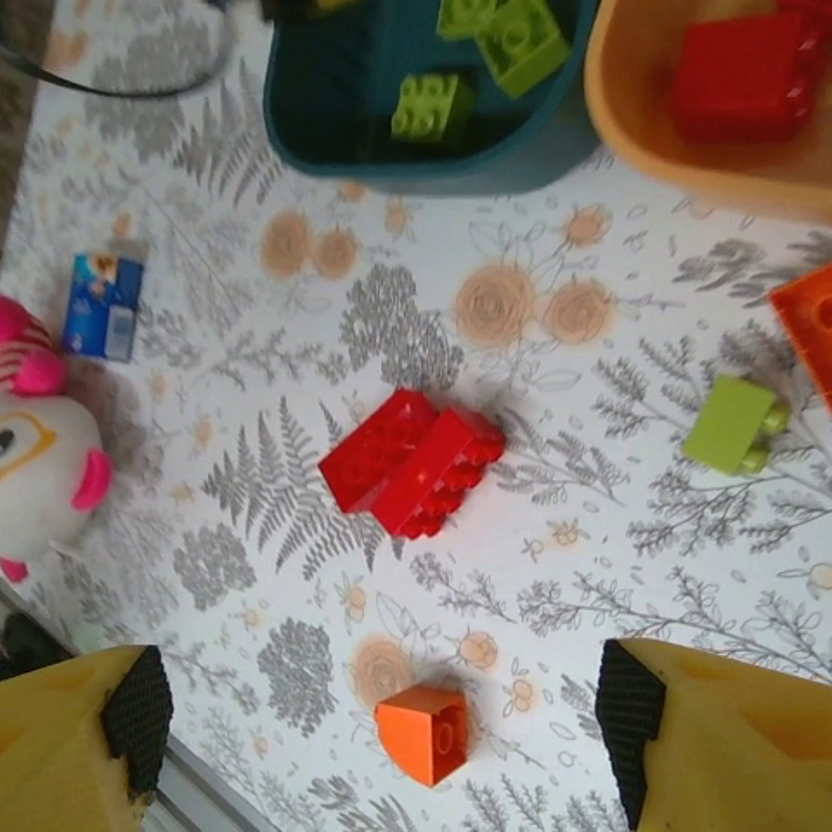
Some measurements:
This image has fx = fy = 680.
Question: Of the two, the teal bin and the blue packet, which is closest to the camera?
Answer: The teal bin

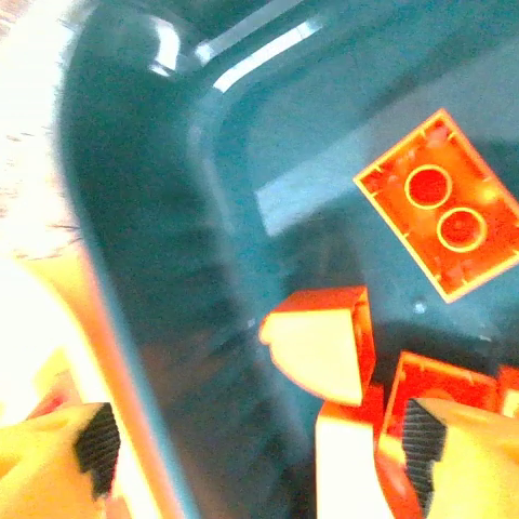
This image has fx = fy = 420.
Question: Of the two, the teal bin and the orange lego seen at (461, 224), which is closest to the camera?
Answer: The orange lego

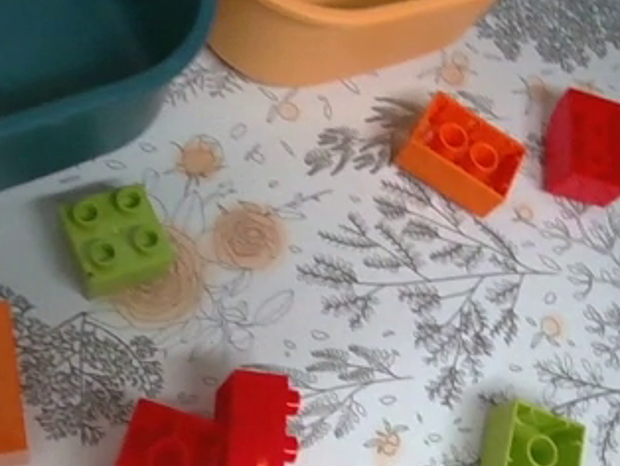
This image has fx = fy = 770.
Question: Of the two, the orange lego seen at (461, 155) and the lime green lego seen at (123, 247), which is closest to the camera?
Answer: The lime green lego

